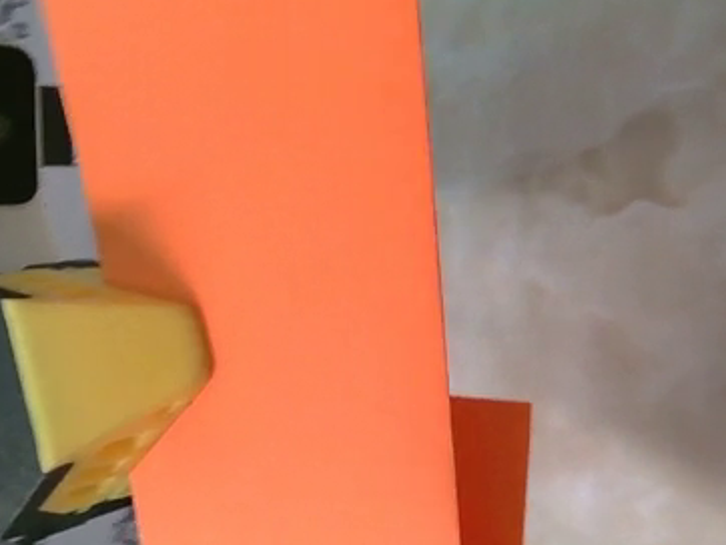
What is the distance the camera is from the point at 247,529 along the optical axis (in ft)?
0.459

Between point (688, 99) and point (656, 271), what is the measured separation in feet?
0.143

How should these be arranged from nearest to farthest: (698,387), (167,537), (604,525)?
(167,537) < (698,387) < (604,525)

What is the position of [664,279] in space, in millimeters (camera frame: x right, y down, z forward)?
(78, 2, 206)

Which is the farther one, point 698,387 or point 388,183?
point 698,387

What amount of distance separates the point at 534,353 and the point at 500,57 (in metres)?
0.106

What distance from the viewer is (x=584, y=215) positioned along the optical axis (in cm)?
23.8

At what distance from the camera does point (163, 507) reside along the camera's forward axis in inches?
6.15

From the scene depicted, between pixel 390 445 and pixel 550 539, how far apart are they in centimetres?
15.4

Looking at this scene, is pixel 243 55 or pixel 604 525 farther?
pixel 604 525

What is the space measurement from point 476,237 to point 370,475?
189 mm

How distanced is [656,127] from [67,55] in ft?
0.477

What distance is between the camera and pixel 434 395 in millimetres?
109

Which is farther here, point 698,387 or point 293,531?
point 698,387

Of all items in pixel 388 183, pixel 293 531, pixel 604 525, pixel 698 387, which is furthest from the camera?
pixel 604 525

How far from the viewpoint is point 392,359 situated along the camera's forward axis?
0.369ft

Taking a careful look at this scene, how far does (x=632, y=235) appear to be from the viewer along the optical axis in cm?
21.8

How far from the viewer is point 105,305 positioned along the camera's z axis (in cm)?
13.7

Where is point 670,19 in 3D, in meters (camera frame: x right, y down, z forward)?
(0.079, -0.064, 0.208)

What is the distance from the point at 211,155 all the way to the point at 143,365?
39 mm

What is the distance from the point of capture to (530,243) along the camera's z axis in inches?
10.39

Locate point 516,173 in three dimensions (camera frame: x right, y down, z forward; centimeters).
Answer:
(5.2, -3.3, 27.3)

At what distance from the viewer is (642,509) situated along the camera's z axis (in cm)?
20.9
